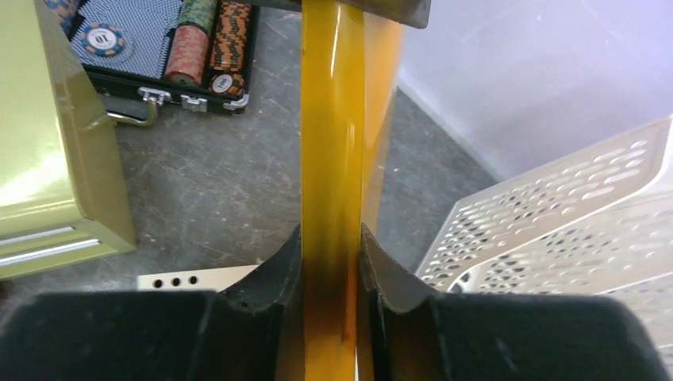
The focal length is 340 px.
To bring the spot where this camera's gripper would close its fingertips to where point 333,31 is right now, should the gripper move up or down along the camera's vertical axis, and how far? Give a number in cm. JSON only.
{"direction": "up", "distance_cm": 6.1}

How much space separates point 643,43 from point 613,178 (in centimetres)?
19.2

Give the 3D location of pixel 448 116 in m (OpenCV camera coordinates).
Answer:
(0.188, -0.124, 0.565)

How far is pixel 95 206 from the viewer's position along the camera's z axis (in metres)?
0.24

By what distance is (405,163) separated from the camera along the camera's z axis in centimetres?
51.3

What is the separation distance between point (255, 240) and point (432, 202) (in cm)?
26.2

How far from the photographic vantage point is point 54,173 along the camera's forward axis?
0.20m

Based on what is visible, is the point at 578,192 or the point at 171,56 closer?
the point at 578,192

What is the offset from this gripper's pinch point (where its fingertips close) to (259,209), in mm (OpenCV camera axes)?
(-91, 6, 269)

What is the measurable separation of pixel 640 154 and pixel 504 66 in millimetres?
236

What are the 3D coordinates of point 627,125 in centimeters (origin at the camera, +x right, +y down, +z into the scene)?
(36.5, -8.2, 42.4)

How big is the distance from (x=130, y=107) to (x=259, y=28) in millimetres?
215

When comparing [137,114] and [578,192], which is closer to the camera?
[578,192]

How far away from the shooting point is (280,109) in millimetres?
470

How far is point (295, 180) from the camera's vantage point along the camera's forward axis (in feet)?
1.47

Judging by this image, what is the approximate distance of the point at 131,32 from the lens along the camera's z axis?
1.326 feet

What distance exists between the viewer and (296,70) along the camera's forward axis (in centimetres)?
49.9

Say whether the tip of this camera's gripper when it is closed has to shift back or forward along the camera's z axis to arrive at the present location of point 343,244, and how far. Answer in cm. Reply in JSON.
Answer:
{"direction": "back", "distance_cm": 4.0}

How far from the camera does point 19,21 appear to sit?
20.4cm

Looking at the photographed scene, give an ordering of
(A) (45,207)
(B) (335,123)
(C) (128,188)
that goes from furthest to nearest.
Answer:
1. (C) (128,188)
2. (A) (45,207)
3. (B) (335,123)

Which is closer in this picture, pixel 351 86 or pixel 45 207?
pixel 351 86

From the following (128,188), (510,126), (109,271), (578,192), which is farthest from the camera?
(510,126)

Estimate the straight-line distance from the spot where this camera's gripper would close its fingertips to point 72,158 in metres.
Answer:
0.18

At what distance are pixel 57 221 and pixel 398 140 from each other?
16.65 inches

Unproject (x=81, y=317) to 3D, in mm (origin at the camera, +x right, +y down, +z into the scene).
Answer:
(-25, 12, 33)

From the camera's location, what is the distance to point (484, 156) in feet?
1.87

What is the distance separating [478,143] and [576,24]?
0.22 m
